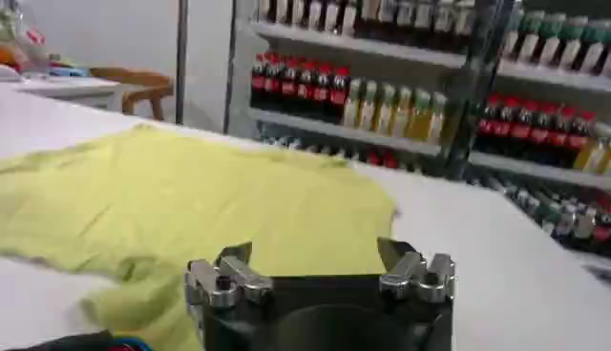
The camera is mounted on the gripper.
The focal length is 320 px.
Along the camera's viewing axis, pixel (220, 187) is sixteen inches out.
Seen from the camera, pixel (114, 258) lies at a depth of ten inches.
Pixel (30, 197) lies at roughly thirteen inches from the camera.
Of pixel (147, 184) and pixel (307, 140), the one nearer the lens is pixel (147, 184).
